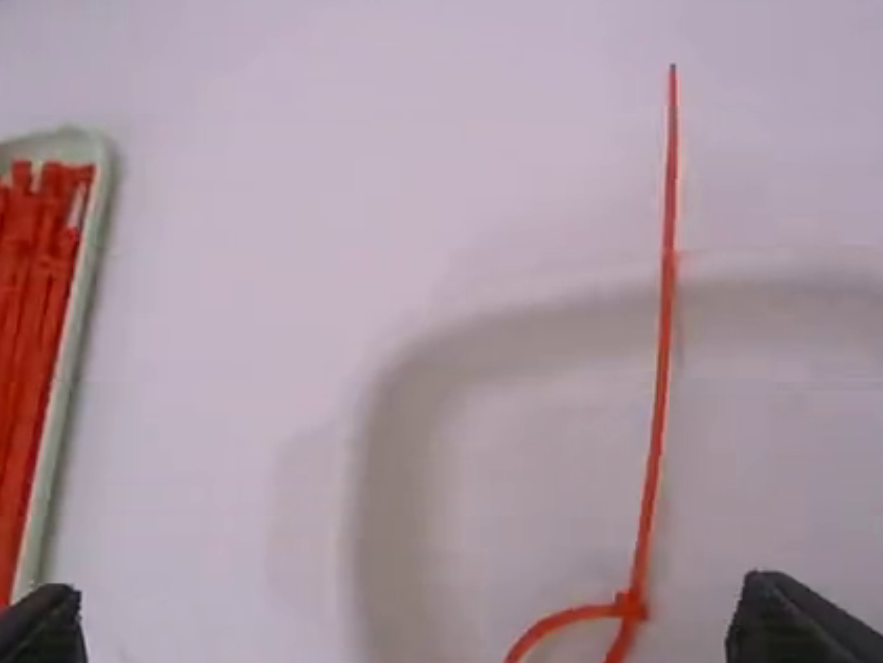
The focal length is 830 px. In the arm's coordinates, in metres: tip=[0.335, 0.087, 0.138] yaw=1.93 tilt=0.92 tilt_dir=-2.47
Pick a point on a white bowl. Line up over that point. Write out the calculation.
White bowl: pixel (403, 441)
Going straight down, the gripper lands at: (637, 654)
Gap right in the image: about -0.066 m
Gap up in the image: about 0.066 m
Image right, in the arm's axes = (cos(yaw), sin(yaw)) = (cos(1.93), sin(1.93)) = (-0.352, 0.936)
Image up, in the arm's axes = (-sin(yaw), cos(yaw)) = (-0.936, -0.352)
Move = gap right * image right + gap up * image up = -0.066 * (-0.352, 0.936) + 0.066 * (-0.936, -0.352) = (-0.039, -0.085) m
New position = tip + move = (0.335, 0.087) + (-0.039, -0.085) = (0.296, 0.002) m
Length of the move = sqrt((-0.039)^2 + (-0.085)^2) = 0.094 m
Lined up before the move (within 0.02 m)? 0.094 >= 0.02, so no
